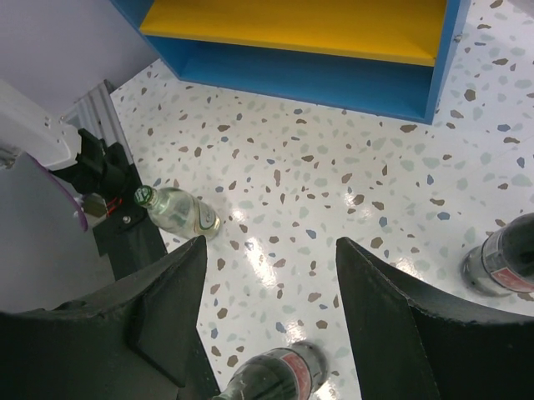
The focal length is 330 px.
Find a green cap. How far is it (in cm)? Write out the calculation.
Location: (143, 195)
Endpoints: (136, 202), (150, 187)
Apparent size = √((150 - 136)² + (202 - 187)²) = 21 px
Physical size ≈ 2.6 cm
Distance from the camera = focal length · physical size / apparent size = 330 · 2.6 / 21 = 40.9 cm
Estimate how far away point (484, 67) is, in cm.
50.3
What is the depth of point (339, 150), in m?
0.54
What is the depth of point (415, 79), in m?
0.52
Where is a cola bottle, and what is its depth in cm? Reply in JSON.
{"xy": [497, 268], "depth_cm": 29.1}
